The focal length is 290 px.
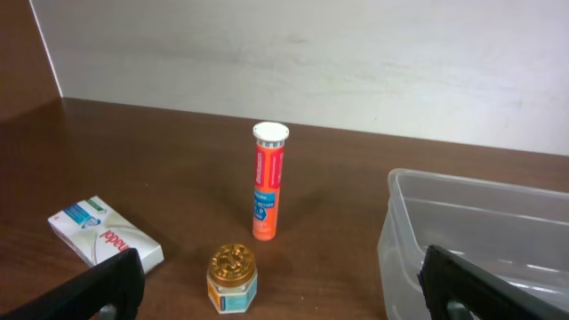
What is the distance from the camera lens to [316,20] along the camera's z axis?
53.3cm

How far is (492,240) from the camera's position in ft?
1.092

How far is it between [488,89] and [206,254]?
59.6cm

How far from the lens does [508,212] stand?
31.3cm

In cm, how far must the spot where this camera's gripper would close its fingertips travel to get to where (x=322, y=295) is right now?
21.2

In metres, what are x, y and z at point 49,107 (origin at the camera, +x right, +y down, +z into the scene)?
(-0.503, -0.114, 0.607)

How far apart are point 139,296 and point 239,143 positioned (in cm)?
45.0

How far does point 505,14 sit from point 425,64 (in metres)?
0.145

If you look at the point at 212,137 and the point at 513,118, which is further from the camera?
the point at 513,118

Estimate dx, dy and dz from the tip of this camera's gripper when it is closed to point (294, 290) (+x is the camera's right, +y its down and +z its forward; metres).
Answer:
(0.010, 0.093, 0.187)

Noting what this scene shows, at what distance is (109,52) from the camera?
0.602m

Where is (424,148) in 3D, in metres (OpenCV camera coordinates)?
(0.283, -0.026, 0.586)

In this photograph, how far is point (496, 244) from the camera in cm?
33.4

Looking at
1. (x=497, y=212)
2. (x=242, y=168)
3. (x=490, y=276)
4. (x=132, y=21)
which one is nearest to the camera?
(x=490, y=276)

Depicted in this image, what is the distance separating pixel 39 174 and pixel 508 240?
61.8 cm

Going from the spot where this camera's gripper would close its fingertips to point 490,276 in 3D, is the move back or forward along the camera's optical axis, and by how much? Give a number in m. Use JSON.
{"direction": "back", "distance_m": 0.024}

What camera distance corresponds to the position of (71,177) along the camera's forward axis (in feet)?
1.334

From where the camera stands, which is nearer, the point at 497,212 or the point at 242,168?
the point at 497,212

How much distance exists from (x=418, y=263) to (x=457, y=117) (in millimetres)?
486

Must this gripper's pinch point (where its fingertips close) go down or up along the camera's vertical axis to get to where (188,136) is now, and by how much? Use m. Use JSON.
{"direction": "up", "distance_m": 0.079}

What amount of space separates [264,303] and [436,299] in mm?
213

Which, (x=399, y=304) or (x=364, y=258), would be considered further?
(x=364, y=258)

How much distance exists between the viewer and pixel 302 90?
59.9 centimetres

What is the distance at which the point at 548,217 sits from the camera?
12.22 inches

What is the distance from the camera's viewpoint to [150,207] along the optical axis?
367mm

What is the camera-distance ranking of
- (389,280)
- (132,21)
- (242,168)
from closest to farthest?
(389,280) < (242,168) < (132,21)

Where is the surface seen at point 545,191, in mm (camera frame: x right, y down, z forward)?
(272, 32, 299)
